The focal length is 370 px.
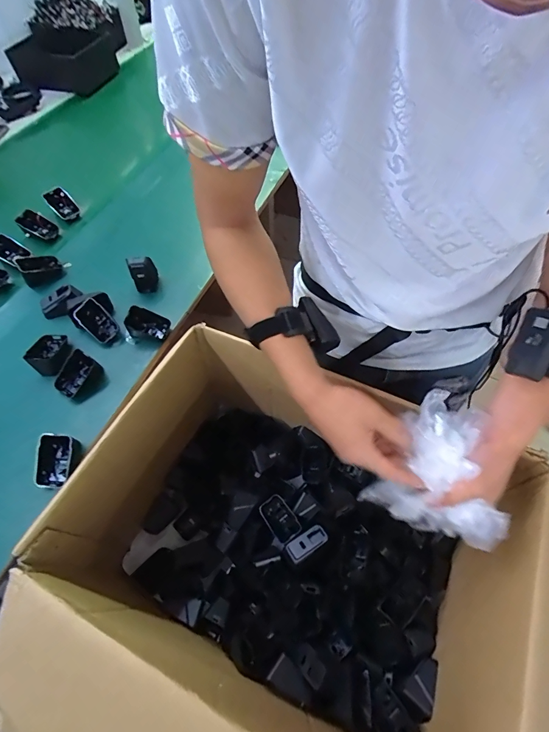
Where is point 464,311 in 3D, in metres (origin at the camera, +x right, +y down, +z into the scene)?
(0.218, -0.063, 0.423)

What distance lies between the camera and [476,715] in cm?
42.6

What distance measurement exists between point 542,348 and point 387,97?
27.5 centimetres

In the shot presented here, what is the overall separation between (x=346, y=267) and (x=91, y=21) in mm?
1329

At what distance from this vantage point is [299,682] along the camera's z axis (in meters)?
0.491

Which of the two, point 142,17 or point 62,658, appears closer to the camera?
point 62,658

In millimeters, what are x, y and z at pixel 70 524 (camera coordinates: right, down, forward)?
(-253, 197, 457)

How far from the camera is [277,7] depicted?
0.197 m

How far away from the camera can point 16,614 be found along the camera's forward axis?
0.395 metres

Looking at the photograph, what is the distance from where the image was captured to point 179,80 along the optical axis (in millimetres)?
268

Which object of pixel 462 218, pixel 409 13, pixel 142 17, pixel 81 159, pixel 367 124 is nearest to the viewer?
pixel 409 13

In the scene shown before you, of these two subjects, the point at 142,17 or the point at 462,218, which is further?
the point at 142,17

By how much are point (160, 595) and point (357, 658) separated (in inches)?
12.64

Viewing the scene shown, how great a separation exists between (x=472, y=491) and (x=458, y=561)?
0.883 feet

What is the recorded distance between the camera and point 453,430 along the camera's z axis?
404 millimetres

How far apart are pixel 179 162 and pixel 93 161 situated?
32.6 cm

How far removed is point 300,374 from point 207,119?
0.243 metres

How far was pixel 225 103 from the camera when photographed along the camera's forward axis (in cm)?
26.4

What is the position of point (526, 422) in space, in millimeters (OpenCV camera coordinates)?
(263, 59, 384)

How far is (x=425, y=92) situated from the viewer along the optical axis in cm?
21.9

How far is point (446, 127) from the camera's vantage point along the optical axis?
9.27 inches

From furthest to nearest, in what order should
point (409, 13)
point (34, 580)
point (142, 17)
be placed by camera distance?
point (142, 17) > point (34, 580) > point (409, 13)

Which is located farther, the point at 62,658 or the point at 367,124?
the point at 62,658
